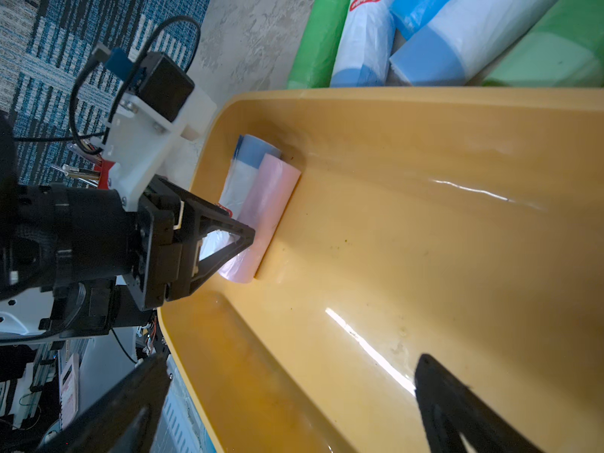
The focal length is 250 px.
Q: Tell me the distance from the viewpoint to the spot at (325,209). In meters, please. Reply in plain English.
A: The spot at (325,209) has a depth from the camera of 0.247 m.
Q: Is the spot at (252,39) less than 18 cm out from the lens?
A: No
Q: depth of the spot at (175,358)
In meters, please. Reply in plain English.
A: Relative to the camera, the spot at (175,358) sits at a depth of 0.241 m.
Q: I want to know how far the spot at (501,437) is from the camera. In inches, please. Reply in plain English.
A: Measured from the camera, the spot at (501,437) is 2.5 in away.
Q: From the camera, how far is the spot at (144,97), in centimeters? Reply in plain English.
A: From where the picture was taken, the spot at (144,97) is about 14.6 cm away.
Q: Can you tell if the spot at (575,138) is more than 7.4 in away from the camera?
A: No
